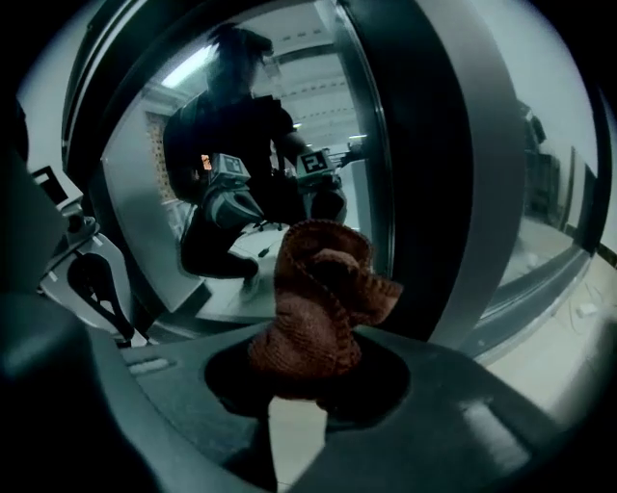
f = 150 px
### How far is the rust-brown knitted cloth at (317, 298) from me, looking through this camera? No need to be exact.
Estimated at 0.07 m.

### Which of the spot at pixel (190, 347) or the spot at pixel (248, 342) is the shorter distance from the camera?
The spot at pixel (190, 347), by the look of it.

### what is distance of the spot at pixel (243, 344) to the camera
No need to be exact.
The camera is 0.06 m from the spot at pixel (243, 344).

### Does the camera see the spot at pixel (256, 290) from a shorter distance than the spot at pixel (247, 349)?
no

